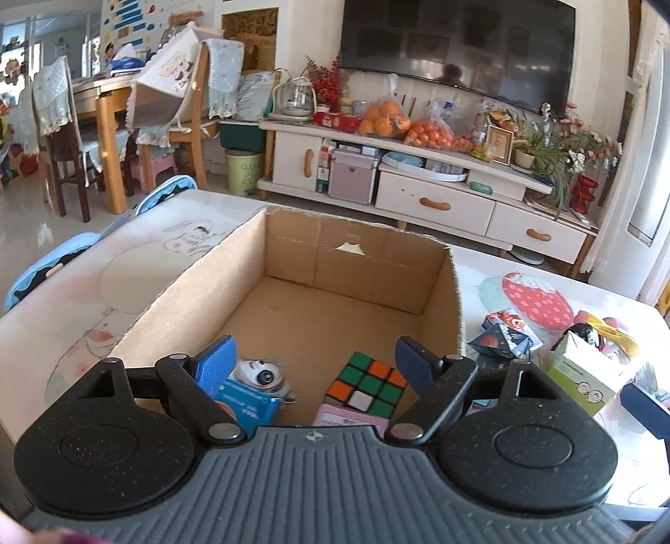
[request] farther from camera: the point at <185, 124> or the point at <276, 267>?
[reply] point at <185, 124>
[request] Point to a blue carton.
[reply] <247, 404>
[request] Depth of the point at <149, 111> from the viewer, in centimeters? A rough figure will do. Just the number.
[reply] 123
[request] Who is nearer to the camera, the worktop near <494, 272> or the point at <382, 240>?
[reply] point at <382, 240>
[request] Locate a cardboard box with one point.
[reply] <356, 268>
